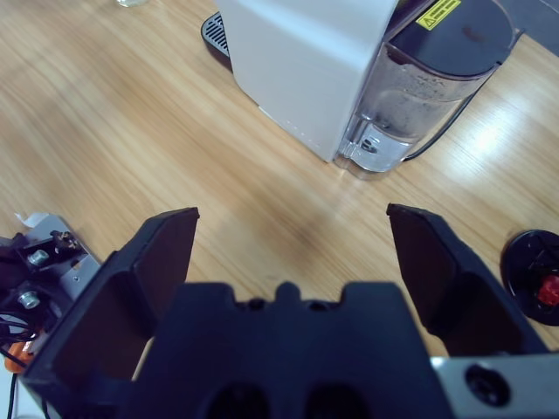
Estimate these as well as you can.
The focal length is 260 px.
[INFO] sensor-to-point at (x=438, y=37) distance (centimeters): 17
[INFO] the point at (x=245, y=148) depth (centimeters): 33
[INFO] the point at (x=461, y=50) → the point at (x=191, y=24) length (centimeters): 39
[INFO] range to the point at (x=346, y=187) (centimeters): 32
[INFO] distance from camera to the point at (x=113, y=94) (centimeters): 35
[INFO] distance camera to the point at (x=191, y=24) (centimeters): 39
